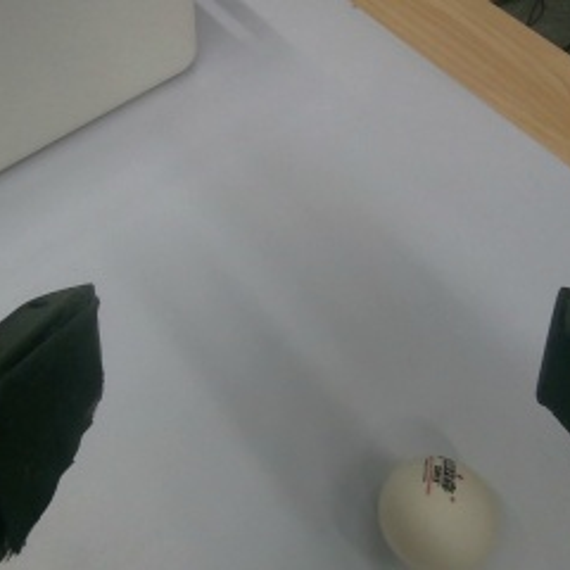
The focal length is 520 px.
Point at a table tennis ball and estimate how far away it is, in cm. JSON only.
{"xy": [438, 509], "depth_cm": 17.1}
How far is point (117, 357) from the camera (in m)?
0.233
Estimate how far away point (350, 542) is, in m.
0.201
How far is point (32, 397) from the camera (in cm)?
6.6
